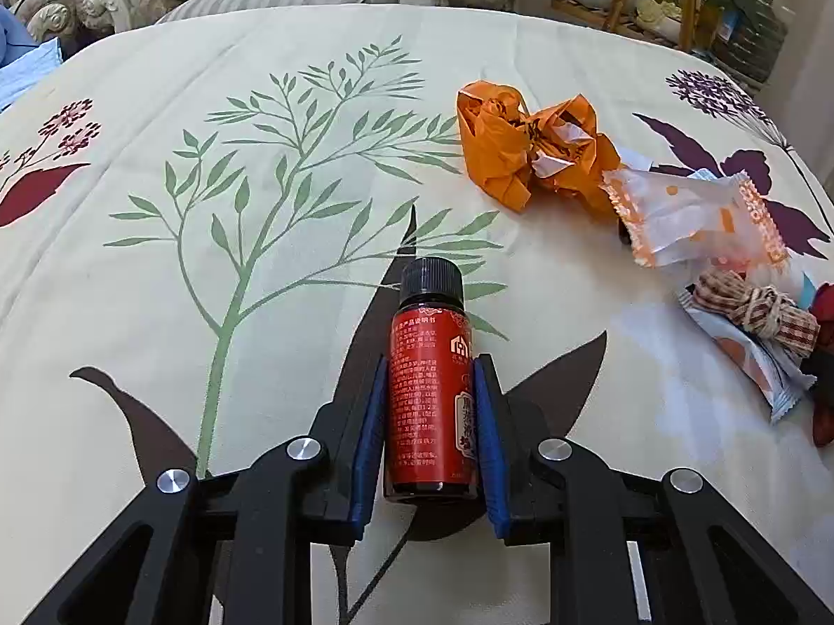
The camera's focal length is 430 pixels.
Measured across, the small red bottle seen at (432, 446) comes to 2.1 cm.
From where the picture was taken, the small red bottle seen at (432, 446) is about 9.3 cm away.
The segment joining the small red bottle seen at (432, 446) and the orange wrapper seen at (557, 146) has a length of 12.3 cm.
